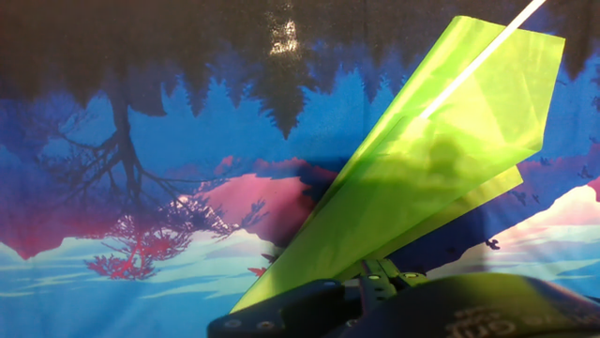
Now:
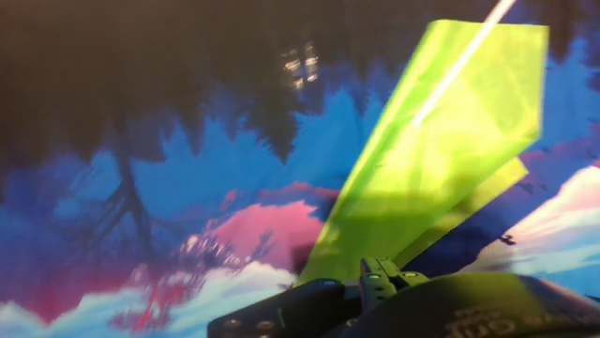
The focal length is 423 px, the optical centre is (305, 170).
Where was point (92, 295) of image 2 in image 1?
[74, 237]
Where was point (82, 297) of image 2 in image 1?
[64, 238]
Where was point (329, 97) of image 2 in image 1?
[341, 76]
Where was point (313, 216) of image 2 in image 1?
[307, 194]
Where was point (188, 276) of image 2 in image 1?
[174, 233]
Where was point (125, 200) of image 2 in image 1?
[118, 149]
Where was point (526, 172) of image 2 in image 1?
[521, 181]
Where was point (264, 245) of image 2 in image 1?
[254, 215]
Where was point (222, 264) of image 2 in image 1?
[210, 227]
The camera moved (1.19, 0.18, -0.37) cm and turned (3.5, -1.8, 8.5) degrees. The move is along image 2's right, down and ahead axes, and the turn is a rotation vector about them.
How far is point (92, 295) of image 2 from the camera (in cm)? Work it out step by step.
Same point in image 1: (74, 237)
Lens distortion: small
With the camera's turn undone = (74, 237) rotated by (-3.5, 1.8, -8.5) degrees = (102, 295)
Disparity in x = 102 - 92 = 10 px
Pixels from centre = 102 - 305 = -203 px
Depth = (focal length × move right - pixels from centre × move ahead) / disparity = (423 × 1.19 - (-203) × (-0.37)) / 10 = (503.37 - 75.11) / 10 = 428.26 / 10 = 42.8 cm
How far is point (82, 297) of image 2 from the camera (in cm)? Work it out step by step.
Same point in image 1: (64, 238)
Lens distortion: small
With the camera's turn undone = (64, 238) rotated by (-3.5, 1.8, -8.5) degrees = (92, 297)
Disparity in x = 92 - 82 = 10 px
Pixels from centre = 92 - 305 = -213 px
Depth = (focal length × move right - pixels from centre × move ahead) / disparity = (423 × 1.19 - (-213) × (-0.37)) / 10 = (503.37 - 78.81) / 10 = 424.56 / 10 = 42.5 cm
